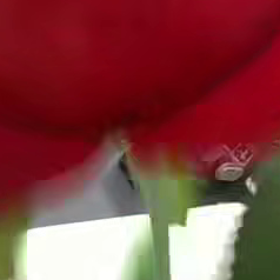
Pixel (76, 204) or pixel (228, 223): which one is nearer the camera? pixel (228, 223)
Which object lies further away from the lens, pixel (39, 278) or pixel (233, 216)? pixel (233, 216)
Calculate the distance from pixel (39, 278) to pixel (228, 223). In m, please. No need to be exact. 0.48
